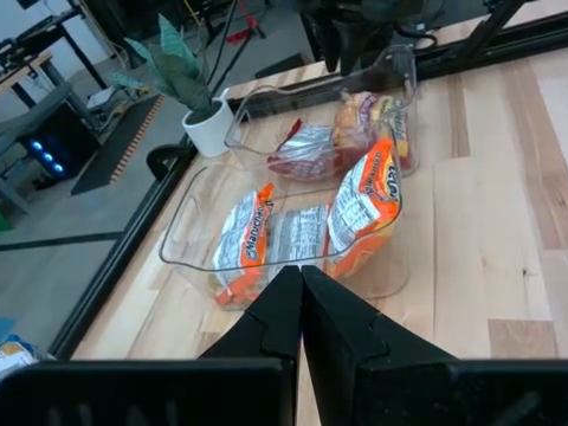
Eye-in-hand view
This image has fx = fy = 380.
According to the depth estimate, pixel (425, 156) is 54.7cm from the camera.
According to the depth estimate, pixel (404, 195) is 50.7cm from the camera.
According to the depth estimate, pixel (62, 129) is 357.6cm from the camera.
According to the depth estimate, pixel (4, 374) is 34.5cm from the camera.
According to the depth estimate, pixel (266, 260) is 44.7cm from the camera.
